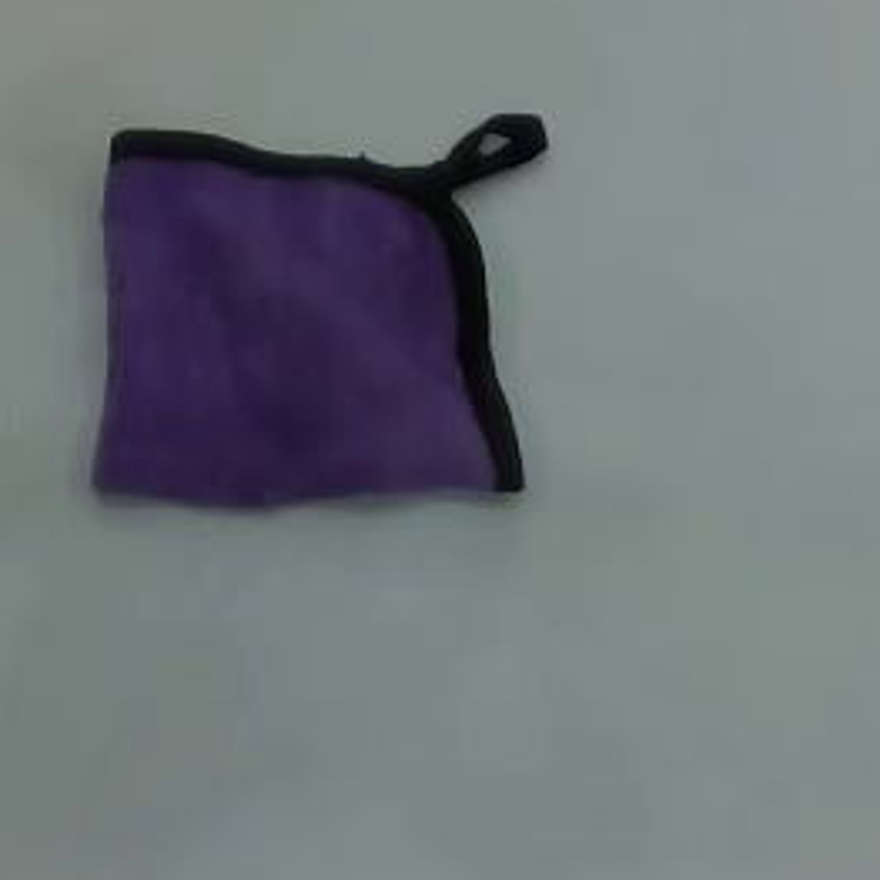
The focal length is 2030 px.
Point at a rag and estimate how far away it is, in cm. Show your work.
Pixel: (292, 322)
Endpoints: (108, 311), (486, 311)
Apparent size = 486 - 108 = 378 px
Physical size ~ 10.7 cm
Distance from the camera = focal length * physical size / apparent size = 2030 * 10.7 / 378 = 57.5 cm
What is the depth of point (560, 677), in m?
0.524
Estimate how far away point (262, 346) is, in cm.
56.7
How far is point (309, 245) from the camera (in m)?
0.581
